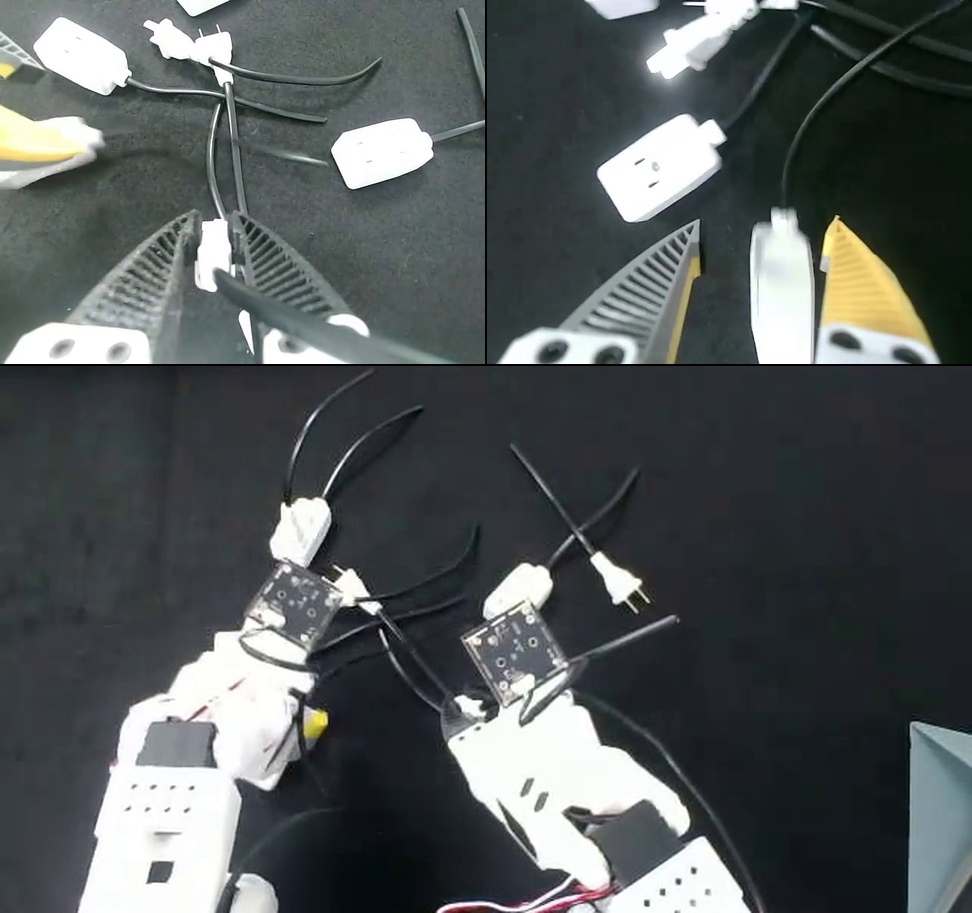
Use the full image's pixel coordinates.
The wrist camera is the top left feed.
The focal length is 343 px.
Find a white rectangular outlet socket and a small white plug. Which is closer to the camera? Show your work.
White rectangular outlet socket: pixel (383, 152), depth ≈ 19.0 cm
Small white plug: pixel (213, 254), depth ≈ 11.8 cm
Depths: 11.8 < 19.0
Answer: small white plug
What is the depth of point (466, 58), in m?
0.233
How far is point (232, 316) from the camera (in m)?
0.177
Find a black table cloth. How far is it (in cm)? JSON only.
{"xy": [395, 257], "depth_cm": 18.7}
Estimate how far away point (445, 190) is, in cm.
20.0
